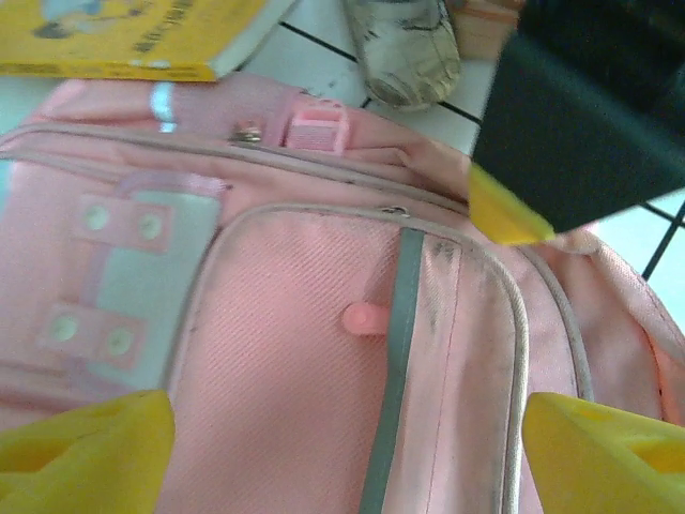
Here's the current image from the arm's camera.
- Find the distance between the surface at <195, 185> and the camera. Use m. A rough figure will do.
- approx. 0.22 m
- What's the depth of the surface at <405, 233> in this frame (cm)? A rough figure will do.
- approx. 20 cm
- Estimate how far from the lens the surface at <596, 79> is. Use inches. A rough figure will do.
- approx. 4 in
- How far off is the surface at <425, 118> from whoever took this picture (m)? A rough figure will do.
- approx. 0.28 m
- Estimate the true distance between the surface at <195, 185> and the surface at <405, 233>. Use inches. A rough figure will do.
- approx. 4 in
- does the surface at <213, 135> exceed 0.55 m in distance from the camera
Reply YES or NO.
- NO
